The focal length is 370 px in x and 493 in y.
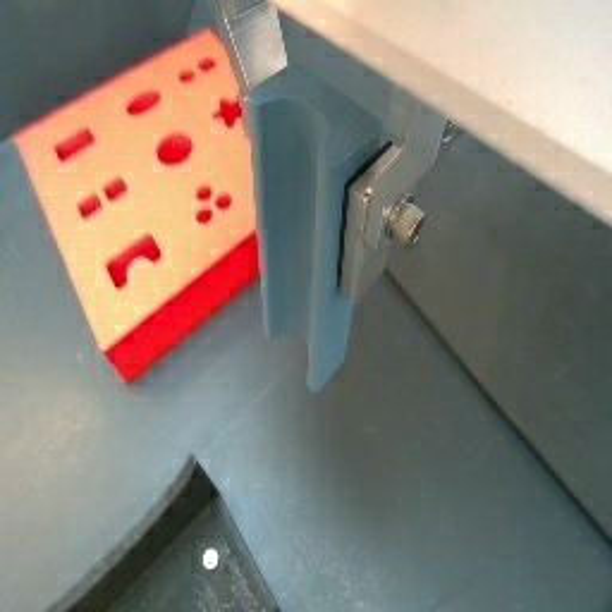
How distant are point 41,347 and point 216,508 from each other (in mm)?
200

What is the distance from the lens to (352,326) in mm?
339

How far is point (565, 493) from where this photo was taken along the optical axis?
28.2 centimetres

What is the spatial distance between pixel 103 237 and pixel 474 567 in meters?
0.350

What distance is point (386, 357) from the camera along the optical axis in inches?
12.91

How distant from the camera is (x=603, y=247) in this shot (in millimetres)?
256

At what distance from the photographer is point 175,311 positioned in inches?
12.17

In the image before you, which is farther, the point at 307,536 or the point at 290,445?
the point at 290,445

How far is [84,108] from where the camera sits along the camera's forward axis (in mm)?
388

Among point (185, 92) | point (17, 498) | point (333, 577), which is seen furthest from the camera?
point (185, 92)

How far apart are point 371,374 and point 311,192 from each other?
0.692 ft

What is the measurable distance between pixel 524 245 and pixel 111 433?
13.67 inches

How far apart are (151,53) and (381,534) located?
0.512 meters

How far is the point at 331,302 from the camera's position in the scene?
0.143 m

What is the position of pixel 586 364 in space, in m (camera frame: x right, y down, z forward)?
(0.207, 0.032, 0.265)

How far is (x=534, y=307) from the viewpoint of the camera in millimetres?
283

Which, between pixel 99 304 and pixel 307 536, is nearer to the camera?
pixel 307 536

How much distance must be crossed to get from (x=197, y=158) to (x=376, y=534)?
29.0cm

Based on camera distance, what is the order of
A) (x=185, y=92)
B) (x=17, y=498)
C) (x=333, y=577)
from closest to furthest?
(x=333, y=577)
(x=17, y=498)
(x=185, y=92)

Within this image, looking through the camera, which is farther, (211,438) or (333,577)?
(211,438)

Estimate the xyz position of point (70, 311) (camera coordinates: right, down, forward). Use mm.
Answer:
(-216, 4, 349)

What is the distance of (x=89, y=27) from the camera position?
17.45 inches

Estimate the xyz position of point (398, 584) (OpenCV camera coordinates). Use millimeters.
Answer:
(69, 147, 260)
